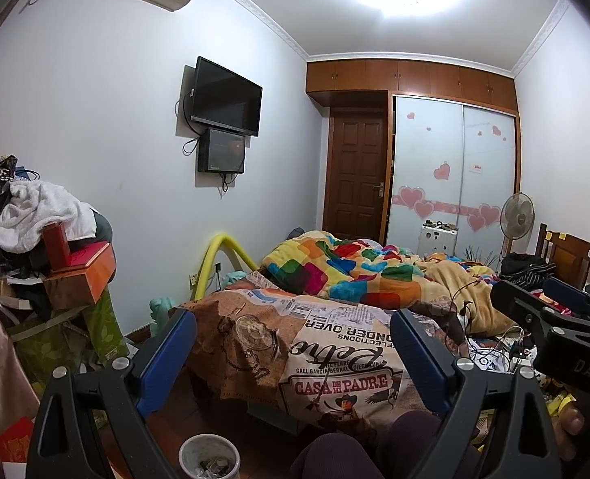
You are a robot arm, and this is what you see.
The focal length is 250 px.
- distance camera to the brown door at pixel (360, 176): 10.4 feet
- bed position in the image: (333, 371)
- distance from camera to pixel (334, 63): 7.8 feet
- pixel (462, 194) depth from viewpoint: 7.0 feet
